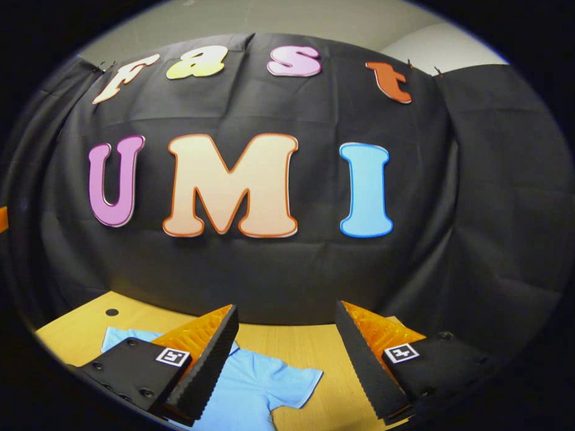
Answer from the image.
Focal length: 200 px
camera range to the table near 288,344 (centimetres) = 42.3
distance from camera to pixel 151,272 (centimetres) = 47.1
